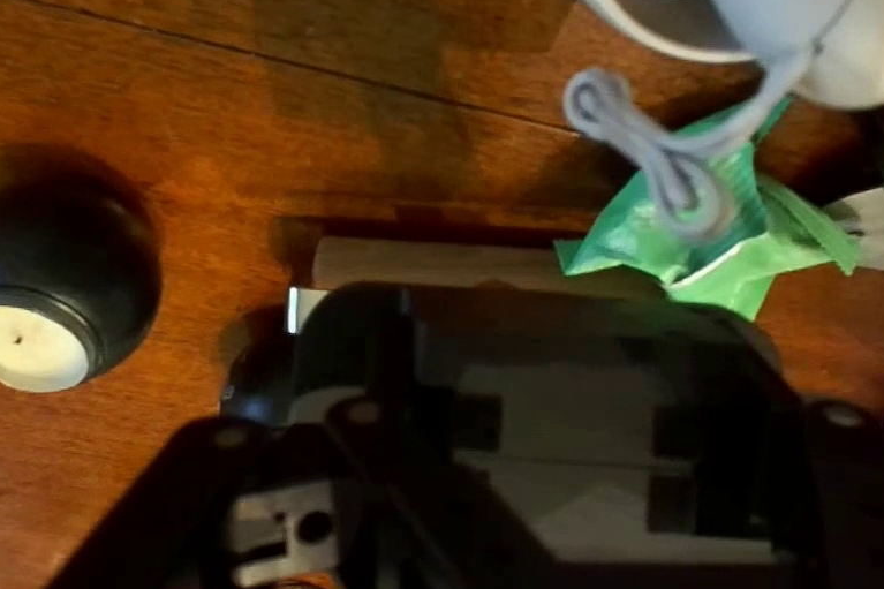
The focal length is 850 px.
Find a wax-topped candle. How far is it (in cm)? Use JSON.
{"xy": [50, 272], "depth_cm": 25.7}
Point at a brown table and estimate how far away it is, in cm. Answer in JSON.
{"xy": [199, 121], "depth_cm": 27.2}
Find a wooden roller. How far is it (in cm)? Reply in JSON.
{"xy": [440, 263], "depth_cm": 29.2}
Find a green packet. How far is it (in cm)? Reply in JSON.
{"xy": [760, 243], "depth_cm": 26.8}
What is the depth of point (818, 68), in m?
0.114
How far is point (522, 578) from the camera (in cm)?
8.3
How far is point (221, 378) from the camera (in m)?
0.363
